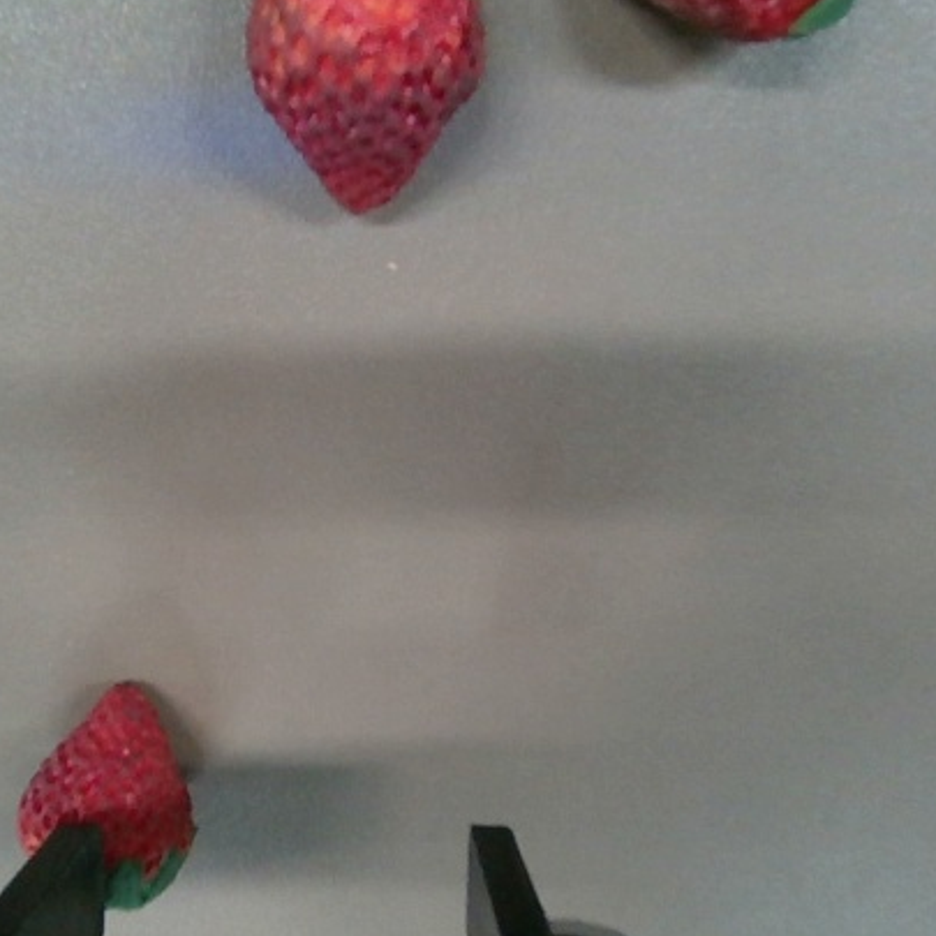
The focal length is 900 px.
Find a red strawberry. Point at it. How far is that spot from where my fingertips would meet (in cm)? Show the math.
Where the fingertips would meet: at (291, 865), depth ~ 16.4 cm
Red strawberry: at (368, 68), depth ~ 11.1 cm
Forward = object depth - fingertip depth = 11.1 - 16.4 = -5.3 cm
Right of the fingertips ~ 1.3 cm
Down from the fingertips ~ -11.9 cm
Straight-line distance = sqrt(forward**2 + right**2 + down**2) = sqrt((-5.3)**2 + 1.3**2 + (-11.9)**2) = 13.1 cm
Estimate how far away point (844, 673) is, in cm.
17.6
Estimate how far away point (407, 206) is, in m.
0.143
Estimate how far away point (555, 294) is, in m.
0.148
